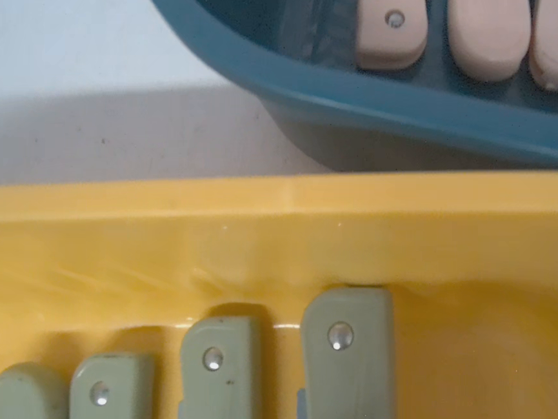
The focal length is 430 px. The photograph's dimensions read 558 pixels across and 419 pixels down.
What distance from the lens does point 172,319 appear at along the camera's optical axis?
11.7cm

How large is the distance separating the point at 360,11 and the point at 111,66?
0.085 metres

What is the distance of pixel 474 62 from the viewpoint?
0.413 feet

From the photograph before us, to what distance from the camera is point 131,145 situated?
0.146m

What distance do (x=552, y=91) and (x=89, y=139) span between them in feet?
0.478

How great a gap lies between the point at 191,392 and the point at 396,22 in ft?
0.370

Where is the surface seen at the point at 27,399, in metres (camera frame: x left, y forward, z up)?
(0.062, 0.109, -0.045)

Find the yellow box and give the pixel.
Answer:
[142, 214]

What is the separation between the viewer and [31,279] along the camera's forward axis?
10.7 centimetres

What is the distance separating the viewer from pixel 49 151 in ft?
0.493

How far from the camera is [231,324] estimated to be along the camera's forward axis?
0.104m

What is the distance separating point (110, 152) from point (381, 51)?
9.1 centimetres

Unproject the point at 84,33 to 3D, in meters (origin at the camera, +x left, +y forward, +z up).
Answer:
(0.067, 0.161, 0.057)

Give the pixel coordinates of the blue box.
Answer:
(409, 117)

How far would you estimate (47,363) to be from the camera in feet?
0.400

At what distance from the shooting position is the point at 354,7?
14.6cm
